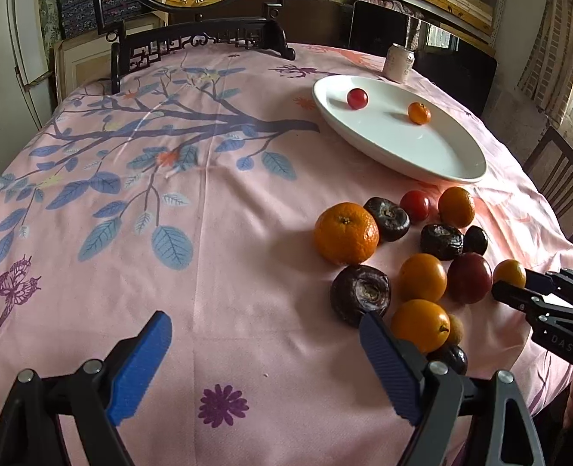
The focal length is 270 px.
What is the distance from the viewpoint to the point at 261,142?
0.872 feet

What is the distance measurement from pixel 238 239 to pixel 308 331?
0.267 feet

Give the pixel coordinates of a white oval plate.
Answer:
(415, 157)

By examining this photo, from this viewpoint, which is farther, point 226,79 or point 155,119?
point 226,79

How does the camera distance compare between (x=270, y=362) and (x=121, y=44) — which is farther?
(x=121, y=44)

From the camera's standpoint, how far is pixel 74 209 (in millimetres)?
185

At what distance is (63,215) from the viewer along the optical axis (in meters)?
0.179

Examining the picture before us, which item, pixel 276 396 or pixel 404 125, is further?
pixel 404 125

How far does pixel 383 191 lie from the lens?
0.244 m

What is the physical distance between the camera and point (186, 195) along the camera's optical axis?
0.208m

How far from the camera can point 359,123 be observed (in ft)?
1.027

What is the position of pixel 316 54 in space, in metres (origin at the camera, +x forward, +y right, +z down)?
(0.557, 0.085, -0.453)

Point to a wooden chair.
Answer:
(565, 183)

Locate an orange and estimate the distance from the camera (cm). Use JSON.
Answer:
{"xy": [419, 325], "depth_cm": 13.3}

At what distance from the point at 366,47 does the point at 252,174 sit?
120.9cm

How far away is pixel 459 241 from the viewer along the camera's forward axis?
0.189m

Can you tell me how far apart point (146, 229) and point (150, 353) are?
12.3cm

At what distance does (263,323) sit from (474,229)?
20.0 cm

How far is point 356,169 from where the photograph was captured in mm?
259

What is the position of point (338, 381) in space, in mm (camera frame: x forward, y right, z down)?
(134, 32, 85)

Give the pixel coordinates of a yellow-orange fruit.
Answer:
(510,272)
